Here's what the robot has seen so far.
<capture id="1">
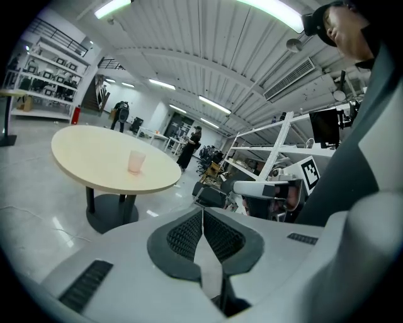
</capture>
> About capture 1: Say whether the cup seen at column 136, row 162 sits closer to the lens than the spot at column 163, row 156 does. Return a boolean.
true
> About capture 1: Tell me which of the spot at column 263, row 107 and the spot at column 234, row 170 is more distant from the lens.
the spot at column 234, row 170
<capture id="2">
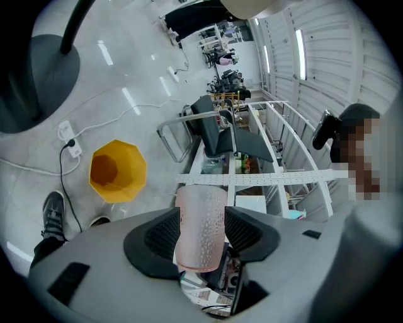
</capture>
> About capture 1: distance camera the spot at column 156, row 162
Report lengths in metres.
0.71 m
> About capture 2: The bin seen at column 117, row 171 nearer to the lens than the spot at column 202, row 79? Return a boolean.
true
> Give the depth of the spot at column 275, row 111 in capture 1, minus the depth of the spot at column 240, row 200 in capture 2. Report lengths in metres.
1.51 m
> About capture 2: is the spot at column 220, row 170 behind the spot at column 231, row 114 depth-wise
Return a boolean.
true
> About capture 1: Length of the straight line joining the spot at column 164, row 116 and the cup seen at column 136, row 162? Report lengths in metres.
5.63 m
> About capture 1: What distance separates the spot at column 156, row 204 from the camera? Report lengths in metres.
1.23 m
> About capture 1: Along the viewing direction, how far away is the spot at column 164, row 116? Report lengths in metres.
5.05 m
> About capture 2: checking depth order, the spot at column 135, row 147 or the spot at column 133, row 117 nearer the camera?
the spot at column 135, row 147
